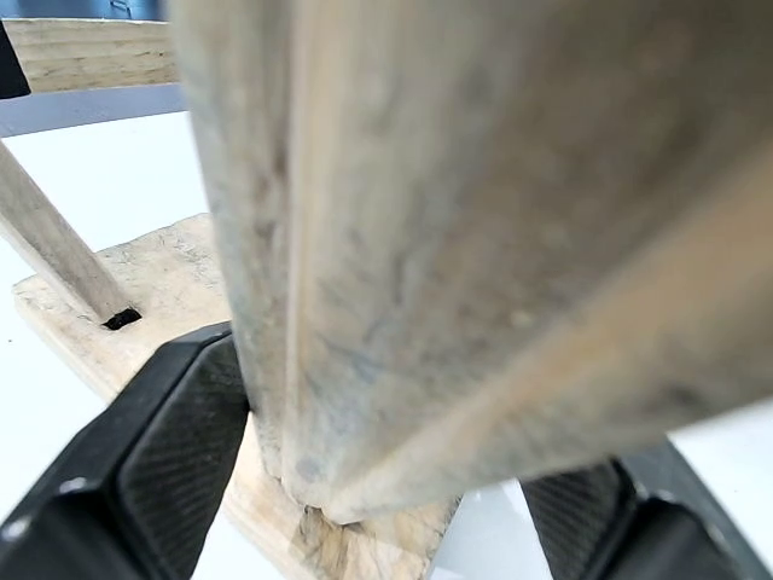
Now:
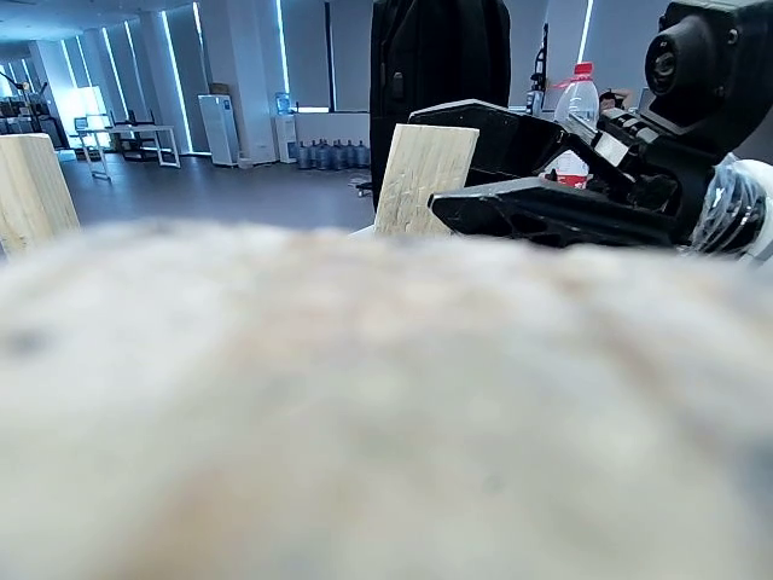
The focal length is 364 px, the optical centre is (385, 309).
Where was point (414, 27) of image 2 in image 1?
out of view
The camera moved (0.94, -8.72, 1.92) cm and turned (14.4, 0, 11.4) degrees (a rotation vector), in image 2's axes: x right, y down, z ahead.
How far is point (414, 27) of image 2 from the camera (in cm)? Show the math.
Same point in image 1: out of view, so can't triangulate
Depth: about 56.6 cm
